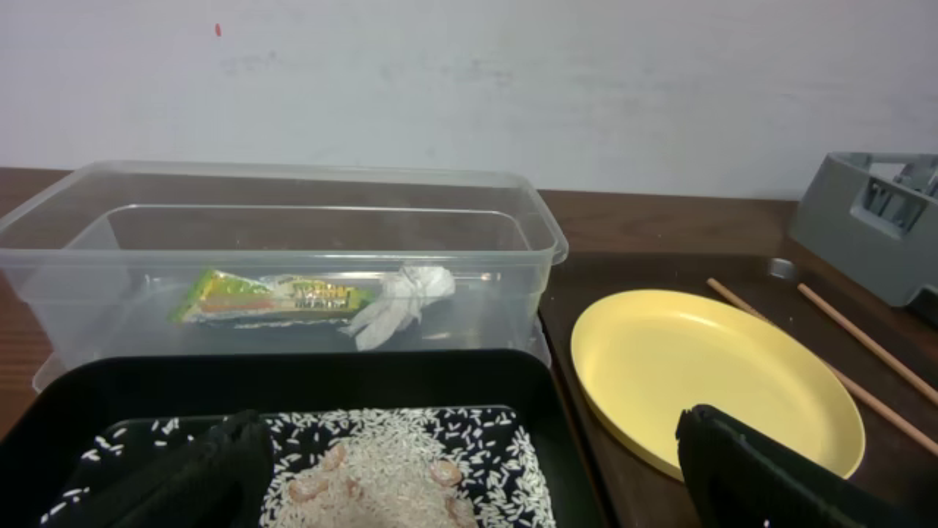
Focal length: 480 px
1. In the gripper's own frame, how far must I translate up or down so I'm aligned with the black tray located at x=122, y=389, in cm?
down: 10.5 centimeters
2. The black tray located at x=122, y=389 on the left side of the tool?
yes
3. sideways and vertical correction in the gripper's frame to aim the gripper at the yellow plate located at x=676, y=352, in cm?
right: 15.4 centimeters; down: 14.6 centimeters
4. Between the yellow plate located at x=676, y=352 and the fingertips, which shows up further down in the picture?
the fingertips
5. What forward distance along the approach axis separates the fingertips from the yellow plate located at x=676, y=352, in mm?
approx. 223 millimeters
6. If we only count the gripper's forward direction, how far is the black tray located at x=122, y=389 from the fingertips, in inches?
approx. 5.2 inches
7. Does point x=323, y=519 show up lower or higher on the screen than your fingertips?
lower
